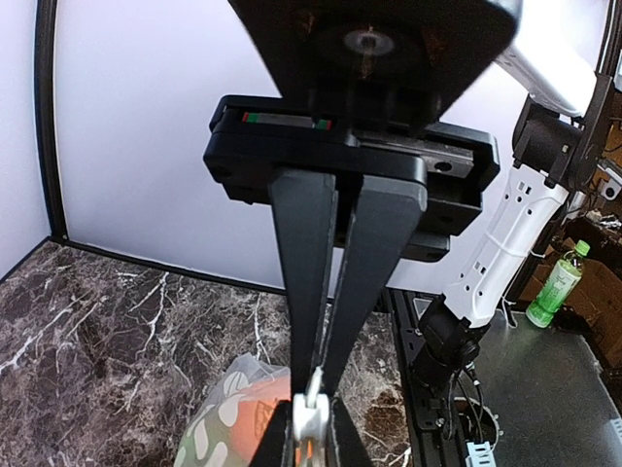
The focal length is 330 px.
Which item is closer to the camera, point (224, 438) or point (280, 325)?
point (224, 438)

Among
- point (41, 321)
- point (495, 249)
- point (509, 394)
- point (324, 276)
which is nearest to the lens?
point (324, 276)

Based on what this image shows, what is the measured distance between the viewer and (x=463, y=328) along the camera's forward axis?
14.05 inches

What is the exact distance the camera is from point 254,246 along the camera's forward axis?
2.038 feet

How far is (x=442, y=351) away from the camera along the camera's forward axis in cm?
37.8

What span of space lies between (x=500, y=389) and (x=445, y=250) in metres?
0.480

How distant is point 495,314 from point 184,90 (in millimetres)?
741

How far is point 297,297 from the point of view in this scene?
93mm

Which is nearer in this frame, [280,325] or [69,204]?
[280,325]

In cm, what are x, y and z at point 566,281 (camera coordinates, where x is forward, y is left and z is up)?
(53.3, -54.1, -9.6)

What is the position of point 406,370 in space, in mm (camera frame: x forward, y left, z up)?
(466, -159, -207)

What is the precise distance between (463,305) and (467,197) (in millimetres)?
298

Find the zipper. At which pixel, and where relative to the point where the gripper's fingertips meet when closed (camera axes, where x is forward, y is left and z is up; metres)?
[309,420], offset (-0.013, 0.001, 0.004)

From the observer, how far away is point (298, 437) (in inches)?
3.04

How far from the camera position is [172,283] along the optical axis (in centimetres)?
54.5

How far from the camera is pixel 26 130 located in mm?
463

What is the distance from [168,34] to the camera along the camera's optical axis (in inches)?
17.28

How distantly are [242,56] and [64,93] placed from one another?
1.182ft
